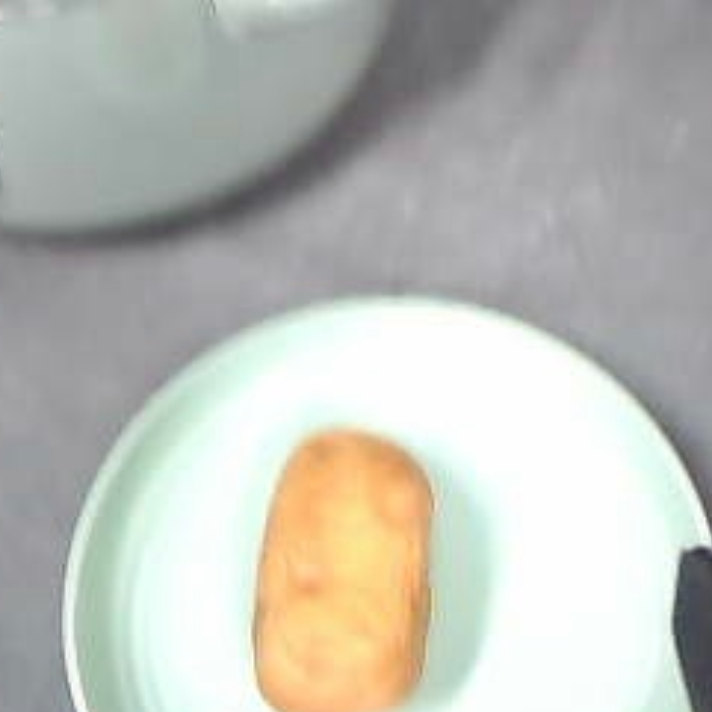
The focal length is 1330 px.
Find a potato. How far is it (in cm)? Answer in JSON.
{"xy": [341, 613], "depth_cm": 37.6}
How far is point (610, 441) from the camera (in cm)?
43.5
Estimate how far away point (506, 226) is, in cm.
50.8
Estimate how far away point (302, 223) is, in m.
0.52
